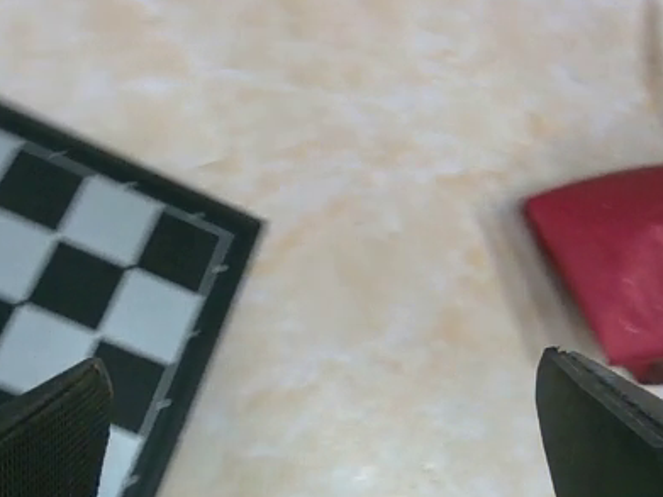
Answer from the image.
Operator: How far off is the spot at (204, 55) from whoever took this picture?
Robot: 42.0 centimeters from the camera.
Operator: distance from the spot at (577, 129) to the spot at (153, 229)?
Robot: My estimate is 29.8 centimeters.
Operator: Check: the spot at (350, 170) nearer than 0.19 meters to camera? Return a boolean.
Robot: False
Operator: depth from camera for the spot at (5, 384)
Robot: The depth is 30.6 centimeters.
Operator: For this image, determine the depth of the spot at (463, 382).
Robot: About 40.2 centimeters from the camera.
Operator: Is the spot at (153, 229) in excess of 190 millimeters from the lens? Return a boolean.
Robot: True
